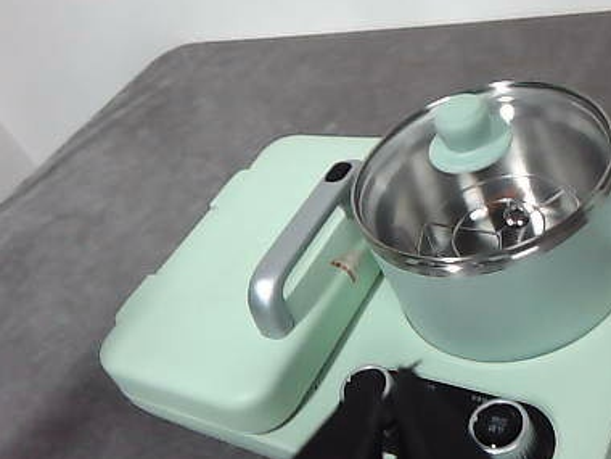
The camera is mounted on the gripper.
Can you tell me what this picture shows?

A mint-green tabletop cooking appliance with a glass-lidded pot, a closed lid with a silver handle, and control dials sits on a grey surface.

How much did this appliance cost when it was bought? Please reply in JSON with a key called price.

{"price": "can't tell from the photo"}

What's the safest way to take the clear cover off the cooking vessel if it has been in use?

Lift it by its knob with a cloth or mitt, tilting it so any steam escapes away from you.

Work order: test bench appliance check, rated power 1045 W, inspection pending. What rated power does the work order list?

1045 W

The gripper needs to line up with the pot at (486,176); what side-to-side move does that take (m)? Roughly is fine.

From here, 0.06 m to the right.

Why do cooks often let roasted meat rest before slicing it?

Resting helps the meat hold on to its juices, so less runs out when it is cut.

